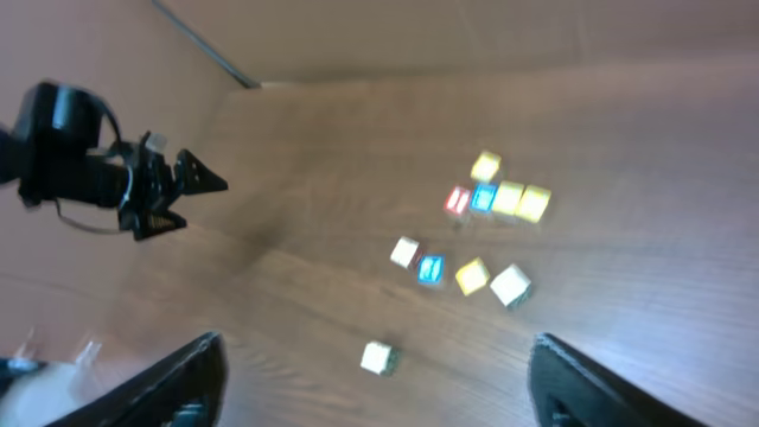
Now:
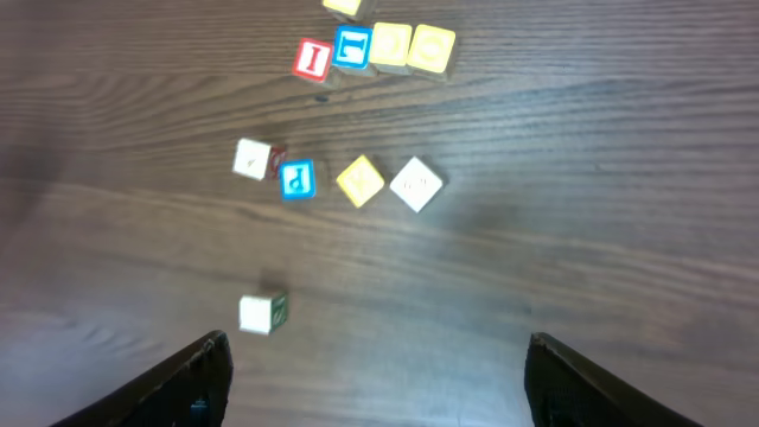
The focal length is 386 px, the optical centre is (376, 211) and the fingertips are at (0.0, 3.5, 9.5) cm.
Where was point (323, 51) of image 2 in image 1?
[464, 197]
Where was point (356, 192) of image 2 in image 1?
[466, 285]
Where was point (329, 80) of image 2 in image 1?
[463, 218]
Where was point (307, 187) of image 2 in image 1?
[434, 277]
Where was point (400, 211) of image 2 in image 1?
[494, 308]
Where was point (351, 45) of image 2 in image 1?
[482, 197]
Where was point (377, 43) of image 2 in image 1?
[499, 197]
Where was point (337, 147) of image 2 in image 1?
[460, 259]
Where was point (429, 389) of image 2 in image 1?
out of view
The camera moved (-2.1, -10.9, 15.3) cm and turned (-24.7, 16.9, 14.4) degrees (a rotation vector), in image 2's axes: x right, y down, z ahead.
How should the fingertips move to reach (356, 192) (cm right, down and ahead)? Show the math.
Match in image 1: (466, 285)
Lens distortion: small
With the camera's turn undone = (466, 285) rotated by (24.7, -16.9, -14.4) degrees = (345, 106)
Disparity in y = 106 - 192 = -86 px
Pixels from centre = 106 - 211 = -105 px
Depth = (focal length × move down - pixels from centre × move ahead) / disparity = (386 × (-10.9) - (-105) × 15.3) / (-86) = (-4207.4 - (-1606.5)) / (-86) = -2600.9 / (-86) = 30.2 cm
Right of the camera = (x - centre x) × depth / focal length = (356 - 376) × 30.2 / 386 = -1.6 cm
Down from the camera = (y - centre y) × depth / focal length = (192 - 211) × 30.2 / 386 = -1.5 cm
From the fingertips = (right, down, depth) - fingertips = (-1.6, -1.5, 30.2) - (0.0, 3.5, 9.5) = (-1.6, -5.0, 20.7) cm
Between the fingers? no
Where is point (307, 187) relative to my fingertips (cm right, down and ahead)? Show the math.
Match in image 1: (434, 277)
Lens distortion: small
With the camera's turn undone = (434, 277) rotated by (24.7, -16.9, -14.4) degrees = (312, 106)
Disparity in y = 106 - 187 = -81 px
Pixels from centre = 106 - 211 = -105 px
Depth = (focal length × move down - pixels from centre × move ahead) / disparity = (386 × (-10.9) - (-105) × 15.3) / (-81) = (-4207.4 - (-1606.5)) / (-81) = -2600.9 / (-81) = 32.1 cm
Right of the camera = (x - centre x) × depth / focal length = (307 - 376) × 32.1 / 386 = -5.7 cm
Down from the camera = (y - centre y) × depth / focal length = (187 - 211) × 32.1 / 386 = -2.0 cm
From the fingertips = (right, down, depth) - fingertips = (-5.7, -2.0, 32.1) - (0.0, 3.5, 9.5) = (-5.7, -5.5, 22.6) cm
Between the fingers? no
